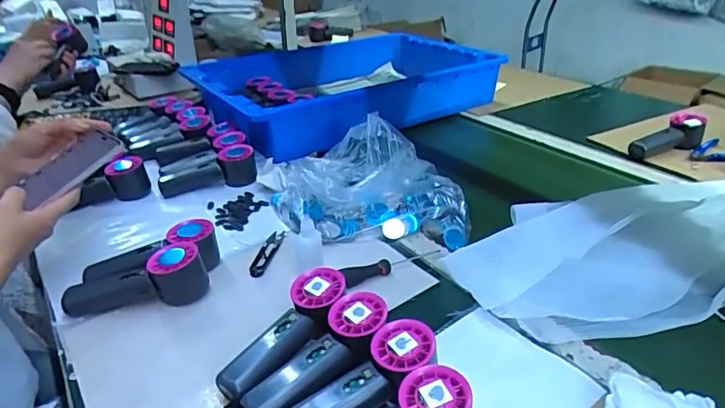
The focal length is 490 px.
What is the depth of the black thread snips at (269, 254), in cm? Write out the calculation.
Edges: (281, 230), (253, 277)
Physical size ~ 7.3 cm
Apparent size = sqrt((281 - 253)**2 + (277 - 230)**2) = 55 px
Distance = focal length * physical size / apparent size = 490 * 7.3 / 55 = 65.0 cm
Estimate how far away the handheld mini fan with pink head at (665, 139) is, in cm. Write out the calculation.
Edges: (629, 143), (705, 126)
Physical size ~ 14.2 cm
Apparent size = sqrt((705 - 629)**2 + (143 - 126)**2) = 78 px
Distance = focal length * physical size / apparent size = 490 * 14.2 / 78 = 89.2 cm
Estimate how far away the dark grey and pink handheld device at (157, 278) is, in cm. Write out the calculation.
Edges: (62, 298), (207, 269)
Physical size ~ 17.2 cm
Apparent size = sqrt((207 - 62)**2 + (298 - 269)**2) = 148 px
Distance = focal length * physical size / apparent size = 490 * 17.2 / 148 = 56.9 cm
